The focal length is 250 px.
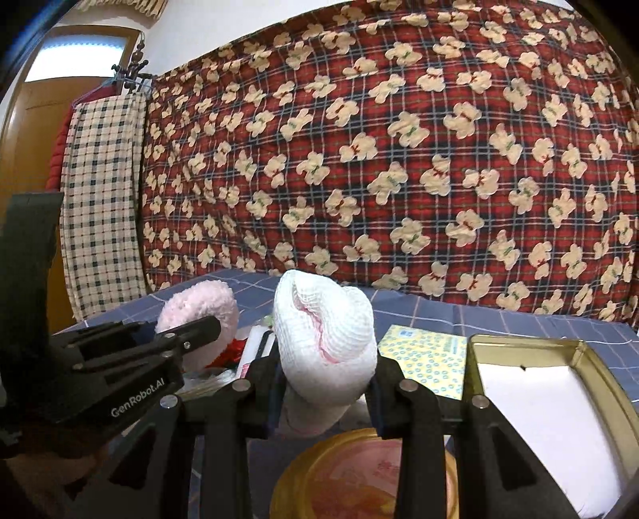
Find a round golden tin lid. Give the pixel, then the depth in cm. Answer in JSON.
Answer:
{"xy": [360, 479], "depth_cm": 9.6}

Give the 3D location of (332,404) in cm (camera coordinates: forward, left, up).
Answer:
(8.8, -0.4, -5.1)

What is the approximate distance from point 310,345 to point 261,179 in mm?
531

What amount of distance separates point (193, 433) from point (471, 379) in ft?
0.70

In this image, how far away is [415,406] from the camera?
0.218ft

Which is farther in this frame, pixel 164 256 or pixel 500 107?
pixel 164 256

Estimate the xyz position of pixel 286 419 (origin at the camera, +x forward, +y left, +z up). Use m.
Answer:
(0.103, 0.017, -0.070)

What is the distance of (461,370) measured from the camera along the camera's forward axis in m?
0.18

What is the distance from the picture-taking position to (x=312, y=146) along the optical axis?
46.5 centimetres

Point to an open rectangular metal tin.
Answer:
[531,391]

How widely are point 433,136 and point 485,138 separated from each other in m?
0.10

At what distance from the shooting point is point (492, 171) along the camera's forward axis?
1.128 ft

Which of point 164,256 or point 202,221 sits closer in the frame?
point 202,221

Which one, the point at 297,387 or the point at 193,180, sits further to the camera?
the point at 193,180

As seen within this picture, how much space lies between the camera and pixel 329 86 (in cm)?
42.5

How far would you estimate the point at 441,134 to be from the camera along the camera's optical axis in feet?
1.17

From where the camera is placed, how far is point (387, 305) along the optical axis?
0.45 meters

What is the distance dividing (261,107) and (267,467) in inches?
26.78

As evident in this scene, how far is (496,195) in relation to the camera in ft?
1.16
